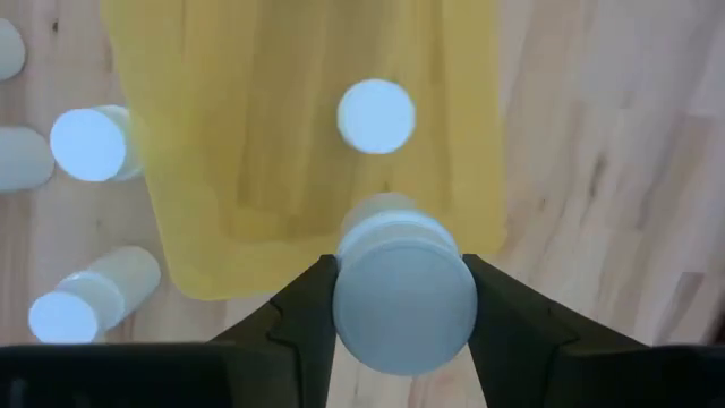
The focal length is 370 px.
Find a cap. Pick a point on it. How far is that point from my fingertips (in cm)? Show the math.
Where the fingertips would meet: pixel (400, 268), depth ≈ 10.9 cm
Cap: pixel (376, 109), depth ≈ 18.1 cm
Ahead = object depth - fingertip depth = 18.1 - 10.9 = 7.2 cm
Right of the fingertips ≈ -0.5 cm
Down from the fingertips ≈ -6.6 cm
Straight-line distance = √(ahead² + right² + down²) = √(7.2² + (-0.5)² + (-6.6)²) = 9.8 cm
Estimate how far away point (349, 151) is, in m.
0.255
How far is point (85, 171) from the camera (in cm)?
17.9
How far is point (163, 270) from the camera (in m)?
0.266
